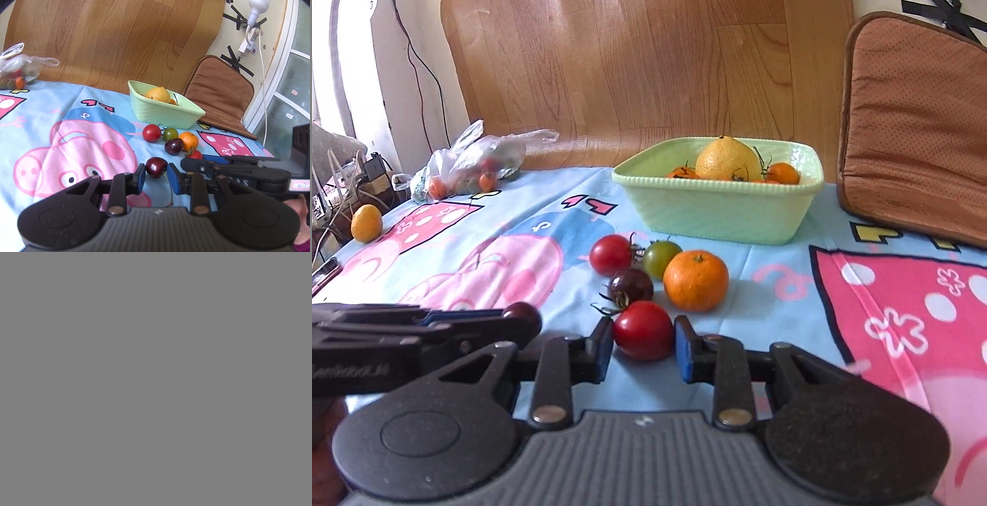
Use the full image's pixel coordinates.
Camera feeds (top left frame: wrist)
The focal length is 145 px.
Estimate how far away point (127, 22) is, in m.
0.320
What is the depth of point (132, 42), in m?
0.369
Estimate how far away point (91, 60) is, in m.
0.372
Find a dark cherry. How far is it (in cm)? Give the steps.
Position in the image: (155, 167)
Opposite edges: (148, 174), (162, 159)
Size in the image = sqrt((162 - 148)^2 + (174 - 159)^2) = 21 px
Physical size: about 2.3 cm
Distance = focal length * physical size / size in the image = 145 * 2.3 / 21 = 15.9 cm
